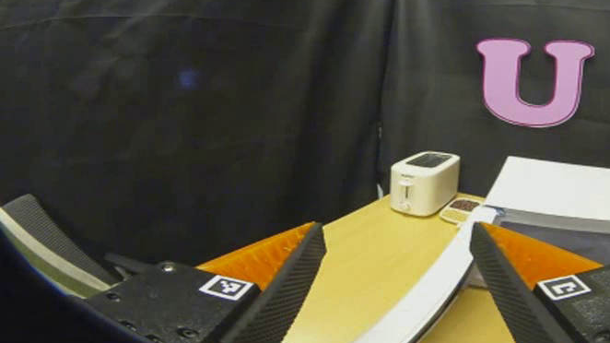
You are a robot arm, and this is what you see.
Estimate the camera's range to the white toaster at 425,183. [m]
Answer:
0.647 m
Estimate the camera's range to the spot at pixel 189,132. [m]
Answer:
0.717 m
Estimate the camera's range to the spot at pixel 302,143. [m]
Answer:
0.883 m
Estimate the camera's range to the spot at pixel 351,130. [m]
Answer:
0.948 m
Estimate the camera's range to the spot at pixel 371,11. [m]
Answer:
0.814 m
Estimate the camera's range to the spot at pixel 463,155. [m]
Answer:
0.755 m
